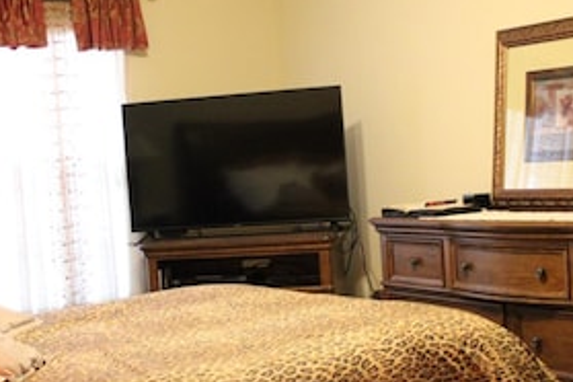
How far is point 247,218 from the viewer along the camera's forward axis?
17.1 feet

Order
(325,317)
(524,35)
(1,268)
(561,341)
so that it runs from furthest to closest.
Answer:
(1,268)
(524,35)
(561,341)
(325,317)

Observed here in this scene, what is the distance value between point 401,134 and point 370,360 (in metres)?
2.96

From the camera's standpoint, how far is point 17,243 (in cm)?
510

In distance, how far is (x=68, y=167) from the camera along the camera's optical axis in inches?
207

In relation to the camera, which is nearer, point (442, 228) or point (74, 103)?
point (442, 228)

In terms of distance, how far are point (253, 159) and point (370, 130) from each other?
622 millimetres

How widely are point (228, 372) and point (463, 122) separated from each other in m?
2.81

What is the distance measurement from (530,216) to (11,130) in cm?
266

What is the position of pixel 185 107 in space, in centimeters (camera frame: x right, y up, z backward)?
(-52, 43, -524)

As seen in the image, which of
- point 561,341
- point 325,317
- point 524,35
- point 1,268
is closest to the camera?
point 325,317

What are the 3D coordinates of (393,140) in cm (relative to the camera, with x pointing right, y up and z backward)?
(53, 25, -511)

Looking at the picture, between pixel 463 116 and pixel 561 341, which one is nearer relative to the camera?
pixel 561 341

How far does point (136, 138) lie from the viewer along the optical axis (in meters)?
5.26

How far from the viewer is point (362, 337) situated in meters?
2.29

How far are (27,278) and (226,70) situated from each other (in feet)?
5.25

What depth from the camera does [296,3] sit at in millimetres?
5751

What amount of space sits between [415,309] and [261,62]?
11.3ft

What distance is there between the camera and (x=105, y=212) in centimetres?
535

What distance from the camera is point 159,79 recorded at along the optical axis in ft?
18.2

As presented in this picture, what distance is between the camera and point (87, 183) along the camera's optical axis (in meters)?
5.31

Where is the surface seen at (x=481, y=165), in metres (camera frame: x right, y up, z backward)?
(0.87, 0.11, -4.57)
